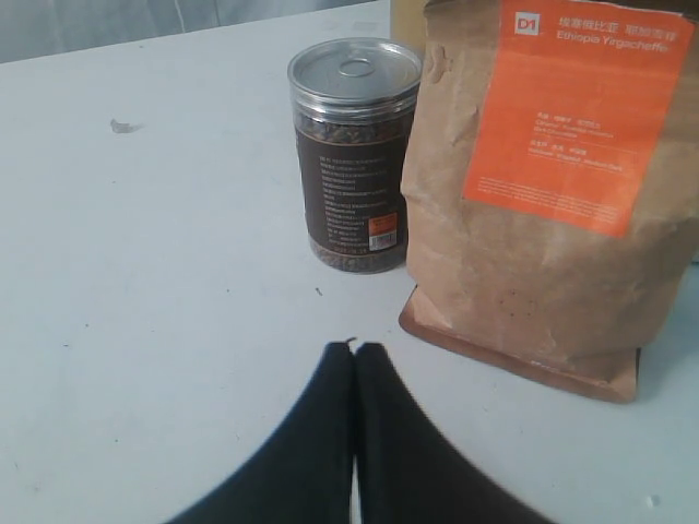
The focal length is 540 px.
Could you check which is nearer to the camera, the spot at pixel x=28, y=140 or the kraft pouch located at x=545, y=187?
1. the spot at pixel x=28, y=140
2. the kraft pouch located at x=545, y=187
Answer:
2
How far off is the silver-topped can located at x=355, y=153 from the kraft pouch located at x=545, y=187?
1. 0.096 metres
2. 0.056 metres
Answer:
1
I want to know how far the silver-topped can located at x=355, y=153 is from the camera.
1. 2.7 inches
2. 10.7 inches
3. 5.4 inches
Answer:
2
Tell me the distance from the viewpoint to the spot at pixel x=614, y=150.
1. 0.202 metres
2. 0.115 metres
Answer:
1
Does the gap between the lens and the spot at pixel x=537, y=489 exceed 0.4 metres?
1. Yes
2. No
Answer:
2
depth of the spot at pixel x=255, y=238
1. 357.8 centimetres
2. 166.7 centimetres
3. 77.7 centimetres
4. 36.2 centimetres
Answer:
4
